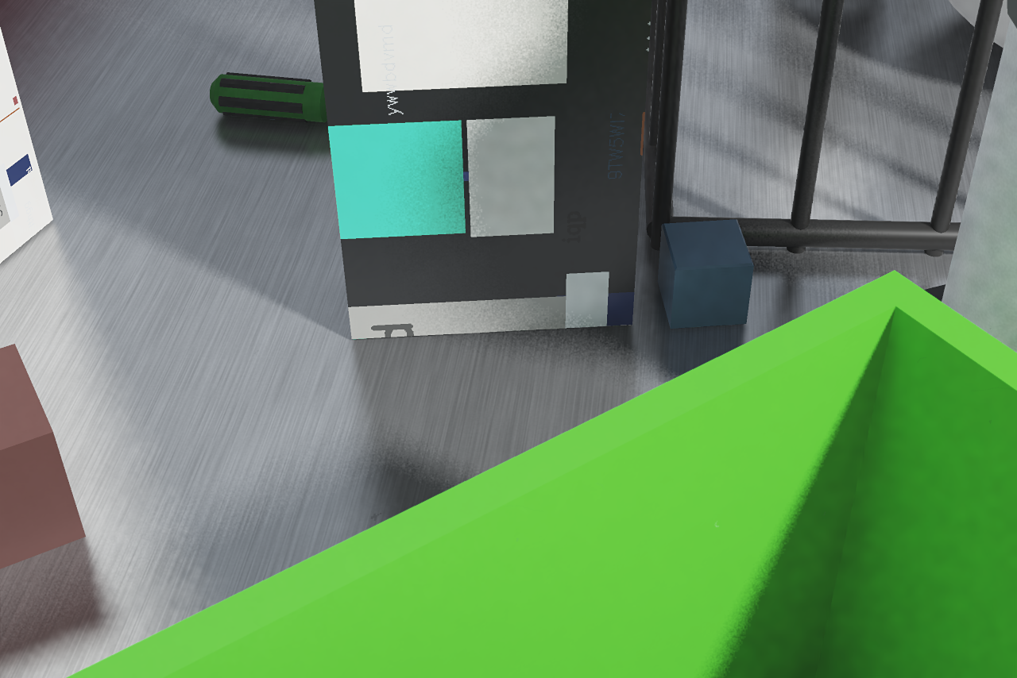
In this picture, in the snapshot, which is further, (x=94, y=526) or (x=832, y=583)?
(x=94, y=526)

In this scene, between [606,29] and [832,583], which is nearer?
[832,583]

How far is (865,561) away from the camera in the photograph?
0.972ft

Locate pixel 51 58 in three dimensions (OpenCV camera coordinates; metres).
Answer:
(-0.191, -0.117, 0.579)

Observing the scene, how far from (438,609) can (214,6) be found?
448mm

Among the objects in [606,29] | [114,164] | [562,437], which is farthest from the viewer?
[114,164]

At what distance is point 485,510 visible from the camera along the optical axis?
0.22 m

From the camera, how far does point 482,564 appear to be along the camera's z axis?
22.6cm

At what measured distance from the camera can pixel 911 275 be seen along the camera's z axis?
46.0 centimetres

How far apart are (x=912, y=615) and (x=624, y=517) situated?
83 mm

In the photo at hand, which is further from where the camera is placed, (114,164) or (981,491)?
(114,164)

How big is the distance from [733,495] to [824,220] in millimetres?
225

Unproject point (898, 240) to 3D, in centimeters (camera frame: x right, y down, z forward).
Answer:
(13.0, -3.3, 46.3)

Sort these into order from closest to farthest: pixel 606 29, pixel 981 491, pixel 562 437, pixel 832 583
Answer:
pixel 562 437 → pixel 981 491 → pixel 832 583 → pixel 606 29

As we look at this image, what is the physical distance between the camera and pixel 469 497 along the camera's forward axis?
8.74 inches

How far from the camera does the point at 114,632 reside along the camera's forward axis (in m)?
0.35

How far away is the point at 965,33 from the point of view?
58.6cm

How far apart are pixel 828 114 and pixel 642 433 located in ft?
1.11

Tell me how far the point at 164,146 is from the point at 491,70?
7.63 inches

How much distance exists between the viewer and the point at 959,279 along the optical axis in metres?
0.34

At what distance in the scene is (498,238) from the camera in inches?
16.38

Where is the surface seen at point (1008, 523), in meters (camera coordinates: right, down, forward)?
(0.091, 0.034, 0.254)

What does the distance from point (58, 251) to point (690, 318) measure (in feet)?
0.71
